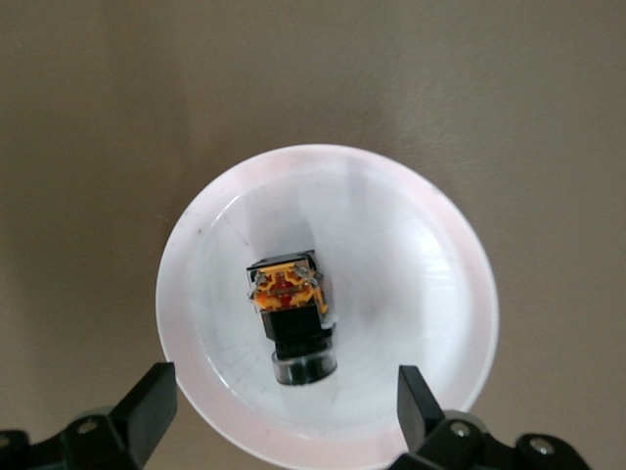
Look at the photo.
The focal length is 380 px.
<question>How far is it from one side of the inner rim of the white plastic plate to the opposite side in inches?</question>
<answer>7.0 inches.</answer>
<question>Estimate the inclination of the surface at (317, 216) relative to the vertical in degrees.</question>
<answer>85 degrees.</answer>
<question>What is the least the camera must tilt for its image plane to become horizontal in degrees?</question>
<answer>12 degrees.</answer>
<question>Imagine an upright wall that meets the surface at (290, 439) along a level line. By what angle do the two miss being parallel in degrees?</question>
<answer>53 degrees.</answer>
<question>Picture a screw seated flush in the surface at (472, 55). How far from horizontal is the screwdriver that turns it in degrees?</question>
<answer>90 degrees.</answer>
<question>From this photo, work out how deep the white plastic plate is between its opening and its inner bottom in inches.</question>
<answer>0.6 inches.</answer>
